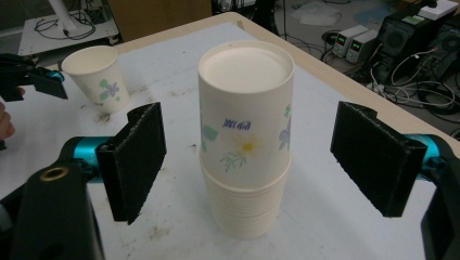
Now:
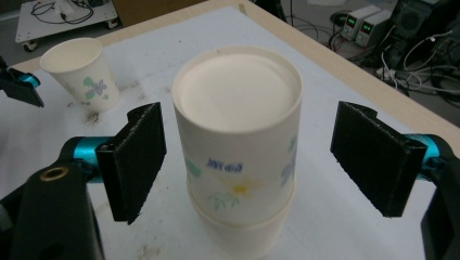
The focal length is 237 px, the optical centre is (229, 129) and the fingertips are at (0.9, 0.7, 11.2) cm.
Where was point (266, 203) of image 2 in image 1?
[267, 164]
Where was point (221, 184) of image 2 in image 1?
[233, 143]
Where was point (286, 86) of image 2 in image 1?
[282, 68]
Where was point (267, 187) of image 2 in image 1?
[268, 148]
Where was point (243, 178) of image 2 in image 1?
[251, 136]
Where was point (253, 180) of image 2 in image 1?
[258, 138]
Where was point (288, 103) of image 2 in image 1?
[283, 77]
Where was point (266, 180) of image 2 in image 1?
[268, 140]
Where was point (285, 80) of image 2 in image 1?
[282, 64]
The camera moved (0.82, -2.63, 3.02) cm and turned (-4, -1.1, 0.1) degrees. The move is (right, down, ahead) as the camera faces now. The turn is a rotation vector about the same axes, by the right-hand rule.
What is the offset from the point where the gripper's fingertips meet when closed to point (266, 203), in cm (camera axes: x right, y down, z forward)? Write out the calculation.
Same point in image 1: (267, 164)
Lens distortion: small
Without the rotation = (267, 164) rotated by (4, 1.1, -0.1) degrees = (271, 147)
Parallax in y = 147 - 203 = -56 px
Pixels from centre = 147 - 129 = 18 px
Depth = (focal length × move down - pixels from centre × move ahead) / parallax = (237 × (-2.63) - 18 × 3.02) / (-56) = (-623.31 - 54.36) / (-56) = -677.67 / (-56) = 12.1 cm
Right of the camera = (x - centre x) × depth / focal length = (266 - 229) × 12.1 / 237 = 1.9 cm
Down from the camera = (y - centre y) × depth / focal length = (203 - 129) × 12.1 / 237 = 3.8 cm
Offset = (right, down, depth) - fingertips = (1.9, 3.8, 12.1) - (0.9, 0.7, 11.2) = (1.0, 3.1, 0.9) cm
Between the fingers? no
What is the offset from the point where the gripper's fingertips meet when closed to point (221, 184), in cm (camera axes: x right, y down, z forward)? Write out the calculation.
Same point in image 1: (233, 143)
Lens distortion: small
Without the rotation = (233, 143) rotated by (4, 1.1, -0.1) degrees = (238, 126)
Parallax in y = 126 - 184 = -58 px
Pixels from centre = 126 - 129 = -3 px
Depth = (focal length × move down - pixels from centre × move ahead) / parallax = (237 × (-2.63) - (-3) × 3.02) / (-58) = (-623.31 - (-9.06)) / (-58) = -614.25 / (-58) = 10.6 cm
Right of the camera = (x - centre x) × depth / focal length = (221 - 229) × 10.6 / 237 = -0.4 cm
Down from the camera = (y - centre y) × depth / focal length = (184 - 129) × 10.6 / 237 = 2.5 cm
Offset = (right, down, depth) - fingertips = (-0.4, 2.5, 10.6) - (0.9, 0.7, 11.2) = (-1.3, 1.8, -0.6) cm
Between the fingers? maybe
